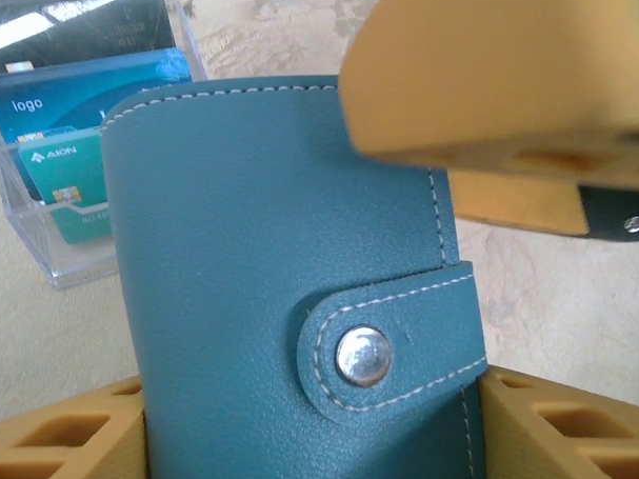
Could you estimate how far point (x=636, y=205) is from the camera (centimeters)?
12.8 cm
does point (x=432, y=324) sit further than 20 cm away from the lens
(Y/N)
N
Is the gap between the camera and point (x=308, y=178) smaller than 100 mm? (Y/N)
Y
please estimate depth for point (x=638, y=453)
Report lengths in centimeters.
5.6 cm
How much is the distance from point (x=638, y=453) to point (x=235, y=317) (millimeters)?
60 mm
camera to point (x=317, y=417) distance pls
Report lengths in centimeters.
6.6 cm
